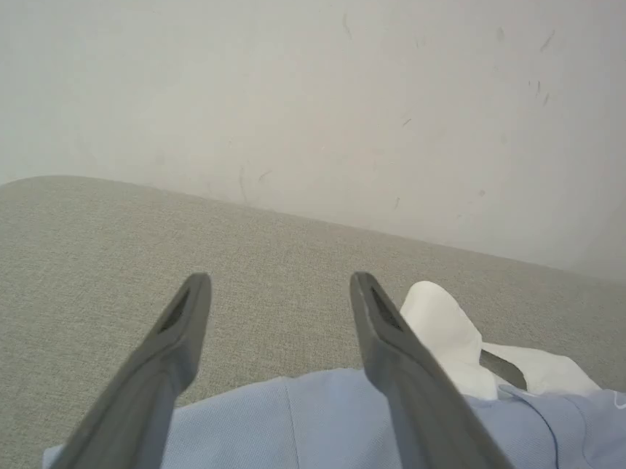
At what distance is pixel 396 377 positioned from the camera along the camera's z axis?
7.3 cm

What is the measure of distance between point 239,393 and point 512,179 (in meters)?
0.54

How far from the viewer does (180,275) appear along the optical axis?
30.2cm

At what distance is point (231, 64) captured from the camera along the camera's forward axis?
1.672ft

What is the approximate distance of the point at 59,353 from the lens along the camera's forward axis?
22.0 cm

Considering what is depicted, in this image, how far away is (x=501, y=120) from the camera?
0.53m

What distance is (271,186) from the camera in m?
0.61

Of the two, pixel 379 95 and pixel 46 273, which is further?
pixel 379 95

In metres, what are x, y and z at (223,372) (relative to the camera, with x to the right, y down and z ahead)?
(-0.058, 0.090, 0.229)

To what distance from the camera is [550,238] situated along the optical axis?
63.0 cm

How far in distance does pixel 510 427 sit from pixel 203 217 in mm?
337

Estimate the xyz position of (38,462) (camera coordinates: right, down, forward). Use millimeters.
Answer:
(-139, 116, 169)

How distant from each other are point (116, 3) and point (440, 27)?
44.4 cm

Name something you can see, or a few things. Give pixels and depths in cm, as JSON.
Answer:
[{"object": "garment", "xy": [524, 441], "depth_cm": 20.1}]

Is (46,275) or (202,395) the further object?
(46,275)

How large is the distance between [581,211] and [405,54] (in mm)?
393

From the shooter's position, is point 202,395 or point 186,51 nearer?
point 202,395

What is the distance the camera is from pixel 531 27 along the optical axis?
46.5 centimetres
